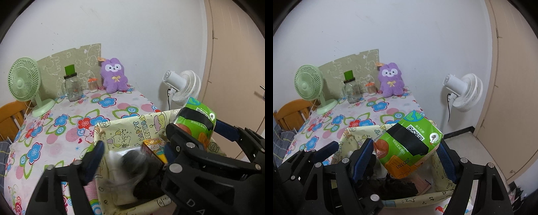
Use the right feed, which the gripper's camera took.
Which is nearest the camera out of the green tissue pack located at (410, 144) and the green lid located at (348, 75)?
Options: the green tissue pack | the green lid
the green tissue pack
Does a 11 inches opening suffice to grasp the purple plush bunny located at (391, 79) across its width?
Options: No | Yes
Yes
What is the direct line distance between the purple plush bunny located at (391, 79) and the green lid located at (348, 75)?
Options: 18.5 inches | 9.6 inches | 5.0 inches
9.6 inches
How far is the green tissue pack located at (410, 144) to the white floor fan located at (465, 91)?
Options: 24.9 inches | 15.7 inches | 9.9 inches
24.9 inches
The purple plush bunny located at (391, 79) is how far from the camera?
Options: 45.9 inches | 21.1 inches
21.1 inches
